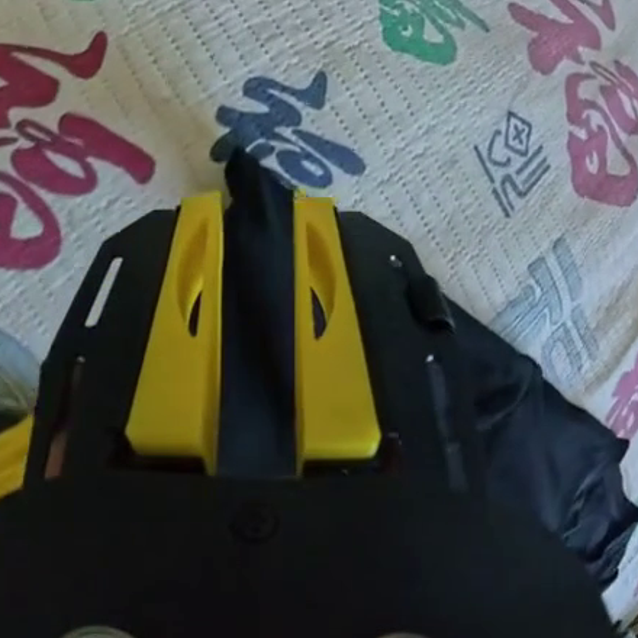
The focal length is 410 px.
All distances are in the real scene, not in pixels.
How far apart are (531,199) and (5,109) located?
11.80 inches

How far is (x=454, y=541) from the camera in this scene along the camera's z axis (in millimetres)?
54

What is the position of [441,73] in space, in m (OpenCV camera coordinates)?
(0.075, -0.134, 0.201)

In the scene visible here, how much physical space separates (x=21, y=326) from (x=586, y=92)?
0.40 metres

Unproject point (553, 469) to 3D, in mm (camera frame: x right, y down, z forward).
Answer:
(176, 120, 283)

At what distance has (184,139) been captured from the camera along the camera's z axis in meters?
0.16

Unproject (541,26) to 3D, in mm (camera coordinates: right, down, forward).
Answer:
(176, -198, 228)

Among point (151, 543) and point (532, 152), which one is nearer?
point (151, 543)

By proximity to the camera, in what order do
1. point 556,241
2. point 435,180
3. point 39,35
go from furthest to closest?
point 556,241 > point 435,180 > point 39,35

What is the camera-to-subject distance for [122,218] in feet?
0.52

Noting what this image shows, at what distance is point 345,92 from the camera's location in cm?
18.2

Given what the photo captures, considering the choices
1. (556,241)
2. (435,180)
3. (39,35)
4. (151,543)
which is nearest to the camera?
(151,543)

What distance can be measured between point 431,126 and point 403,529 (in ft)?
0.67

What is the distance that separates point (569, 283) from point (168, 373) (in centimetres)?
28.5

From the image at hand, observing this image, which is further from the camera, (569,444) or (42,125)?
(569,444)

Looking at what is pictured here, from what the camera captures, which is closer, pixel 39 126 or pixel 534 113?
pixel 39 126

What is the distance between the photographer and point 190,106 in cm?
15.8

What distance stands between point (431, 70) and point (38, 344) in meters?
0.25

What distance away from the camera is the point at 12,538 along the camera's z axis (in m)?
0.04

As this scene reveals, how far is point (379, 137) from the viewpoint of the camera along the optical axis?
19.3cm

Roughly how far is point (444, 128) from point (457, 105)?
1.9 cm

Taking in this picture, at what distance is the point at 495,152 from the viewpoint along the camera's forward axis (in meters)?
0.22

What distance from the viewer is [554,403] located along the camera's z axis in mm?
274
